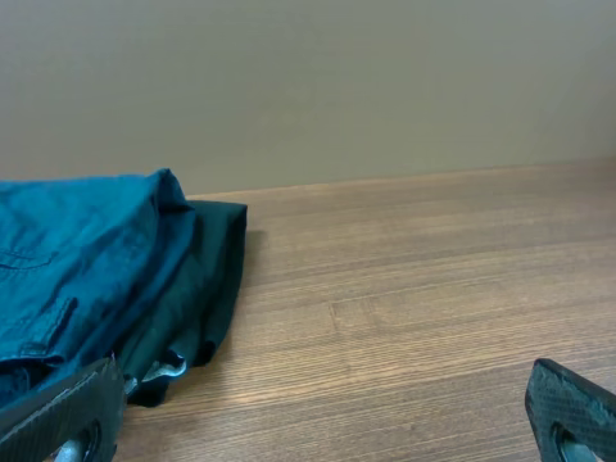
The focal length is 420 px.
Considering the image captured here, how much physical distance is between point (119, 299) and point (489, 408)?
0.261 m

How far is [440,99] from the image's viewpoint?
0.592 m

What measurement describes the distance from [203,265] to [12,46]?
0.370 metres

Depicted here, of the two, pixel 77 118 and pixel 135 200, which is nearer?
pixel 135 200

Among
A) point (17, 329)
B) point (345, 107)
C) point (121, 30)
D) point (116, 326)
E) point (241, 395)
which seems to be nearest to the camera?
point (17, 329)

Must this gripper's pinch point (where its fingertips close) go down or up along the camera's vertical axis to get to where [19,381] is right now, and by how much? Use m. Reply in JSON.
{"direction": "down", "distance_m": 0.051}

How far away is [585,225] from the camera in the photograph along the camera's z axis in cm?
49.3

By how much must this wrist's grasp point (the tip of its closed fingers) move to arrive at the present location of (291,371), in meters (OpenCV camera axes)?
(-0.016, 0.074, 0.227)

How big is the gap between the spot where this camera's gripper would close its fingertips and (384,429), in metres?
0.211

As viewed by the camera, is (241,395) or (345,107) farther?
(345,107)

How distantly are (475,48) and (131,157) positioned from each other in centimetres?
49.4

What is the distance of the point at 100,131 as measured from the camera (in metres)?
0.553

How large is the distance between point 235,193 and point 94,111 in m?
0.206

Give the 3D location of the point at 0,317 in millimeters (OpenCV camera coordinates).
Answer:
(-182, 52, 255)

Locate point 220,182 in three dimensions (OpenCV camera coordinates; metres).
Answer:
(-0.127, -0.070, 0.612)

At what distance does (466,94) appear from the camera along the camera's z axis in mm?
592

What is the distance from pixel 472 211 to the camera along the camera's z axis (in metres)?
0.537

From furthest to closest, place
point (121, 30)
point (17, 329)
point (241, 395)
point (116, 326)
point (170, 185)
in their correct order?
point (121, 30)
point (170, 185)
point (241, 395)
point (116, 326)
point (17, 329)

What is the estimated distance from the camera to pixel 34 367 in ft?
0.790

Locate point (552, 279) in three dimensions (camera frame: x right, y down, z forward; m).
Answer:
(0.246, 0.049, 0.405)

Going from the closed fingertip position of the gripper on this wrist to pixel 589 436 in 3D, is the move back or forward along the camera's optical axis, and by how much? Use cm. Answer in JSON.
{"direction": "back", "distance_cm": 2.4}

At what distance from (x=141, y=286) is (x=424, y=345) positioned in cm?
22.3

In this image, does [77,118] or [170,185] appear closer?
[170,185]

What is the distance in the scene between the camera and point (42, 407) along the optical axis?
72 mm

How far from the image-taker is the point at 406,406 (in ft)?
0.947

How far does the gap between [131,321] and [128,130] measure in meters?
0.354

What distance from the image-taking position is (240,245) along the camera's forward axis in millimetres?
460
